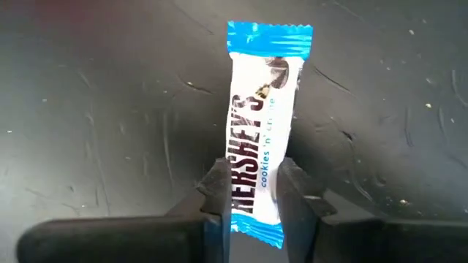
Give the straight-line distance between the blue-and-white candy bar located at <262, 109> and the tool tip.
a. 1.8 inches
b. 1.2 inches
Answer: b.
